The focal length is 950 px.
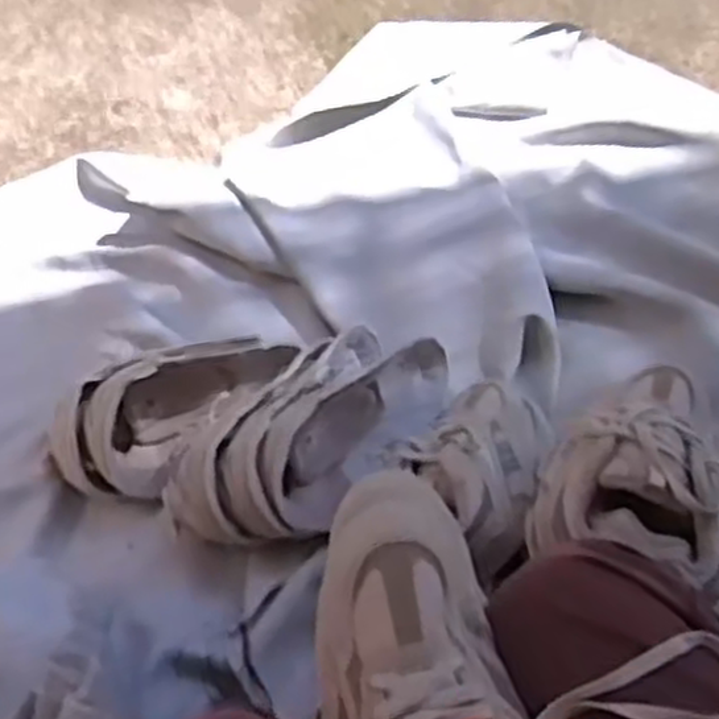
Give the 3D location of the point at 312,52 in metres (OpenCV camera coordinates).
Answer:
(-0.075, -0.485, 1.454)

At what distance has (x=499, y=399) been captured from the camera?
97.1cm

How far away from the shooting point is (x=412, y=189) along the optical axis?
1.196 m

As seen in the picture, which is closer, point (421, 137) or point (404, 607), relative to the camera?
point (404, 607)

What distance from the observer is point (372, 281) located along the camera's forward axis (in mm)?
1104

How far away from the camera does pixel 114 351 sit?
3.522 ft

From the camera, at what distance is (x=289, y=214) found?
1166 mm

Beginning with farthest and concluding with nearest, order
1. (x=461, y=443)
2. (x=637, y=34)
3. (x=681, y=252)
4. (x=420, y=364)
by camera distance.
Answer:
(x=637, y=34) → (x=681, y=252) → (x=420, y=364) → (x=461, y=443)

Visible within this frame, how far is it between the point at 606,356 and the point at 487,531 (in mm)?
310

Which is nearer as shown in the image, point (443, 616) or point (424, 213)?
point (443, 616)

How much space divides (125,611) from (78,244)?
0.501 m

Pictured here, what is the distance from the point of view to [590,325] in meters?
1.074

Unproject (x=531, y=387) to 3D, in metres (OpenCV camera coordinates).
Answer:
(0.186, 0.028, 1.038)

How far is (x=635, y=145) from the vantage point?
1.259 m

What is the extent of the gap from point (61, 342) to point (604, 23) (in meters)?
0.953

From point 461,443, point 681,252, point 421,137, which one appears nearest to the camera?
point 461,443

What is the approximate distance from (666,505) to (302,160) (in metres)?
0.741

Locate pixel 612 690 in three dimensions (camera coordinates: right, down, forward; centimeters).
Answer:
(12.8, 16.4, 50.2)

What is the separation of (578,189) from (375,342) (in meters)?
0.350

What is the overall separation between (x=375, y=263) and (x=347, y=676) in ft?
2.143

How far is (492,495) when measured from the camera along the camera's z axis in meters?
0.843

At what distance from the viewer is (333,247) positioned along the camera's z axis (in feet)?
3.728

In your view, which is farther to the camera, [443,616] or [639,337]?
[639,337]
